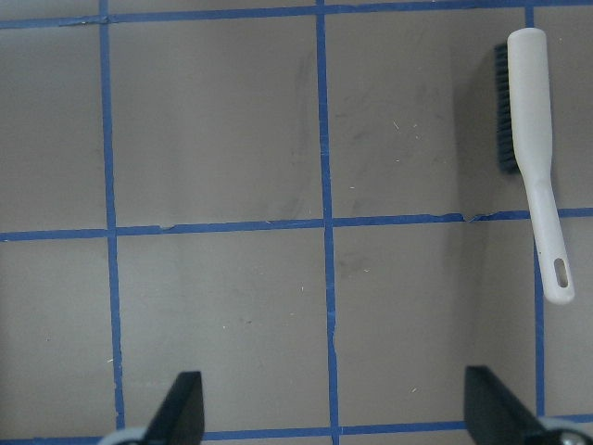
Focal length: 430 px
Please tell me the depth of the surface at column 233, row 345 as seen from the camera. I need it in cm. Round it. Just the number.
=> 49
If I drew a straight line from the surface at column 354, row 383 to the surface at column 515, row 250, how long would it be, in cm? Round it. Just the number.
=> 24
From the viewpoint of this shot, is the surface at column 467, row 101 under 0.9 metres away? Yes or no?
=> Yes.
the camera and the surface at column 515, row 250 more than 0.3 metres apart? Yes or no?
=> Yes.
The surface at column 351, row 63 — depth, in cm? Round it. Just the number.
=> 48
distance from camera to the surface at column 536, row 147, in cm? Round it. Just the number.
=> 43
